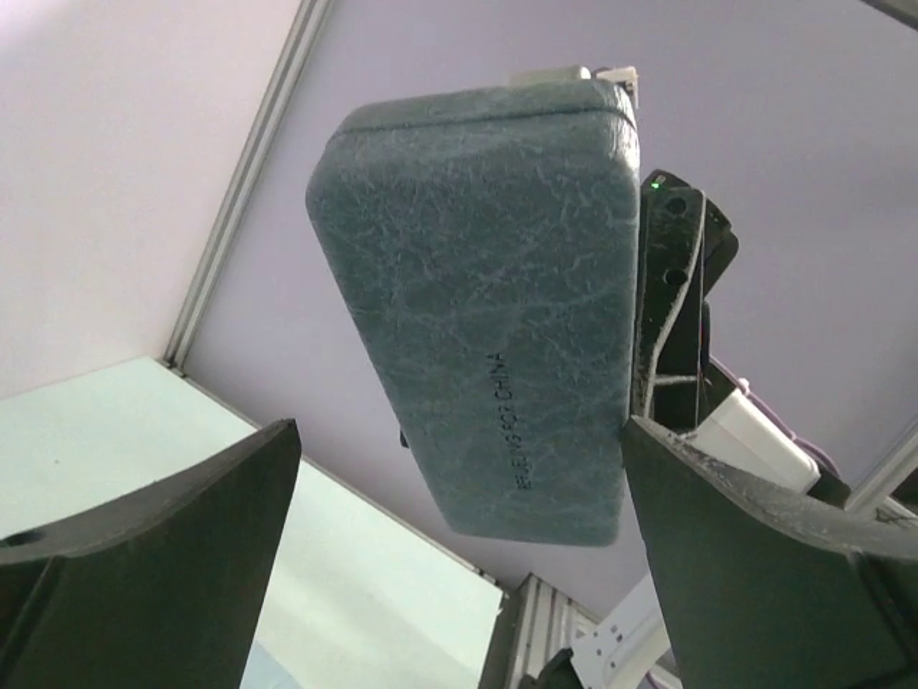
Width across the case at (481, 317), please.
0.066 m.

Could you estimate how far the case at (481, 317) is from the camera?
0.128 m.

